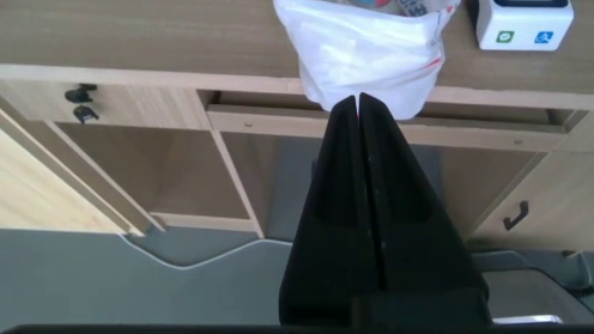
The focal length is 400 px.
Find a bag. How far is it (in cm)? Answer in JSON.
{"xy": [353, 35], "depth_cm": 37.3}
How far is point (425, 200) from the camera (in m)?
0.079
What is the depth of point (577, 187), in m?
0.670
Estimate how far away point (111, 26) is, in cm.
51.0
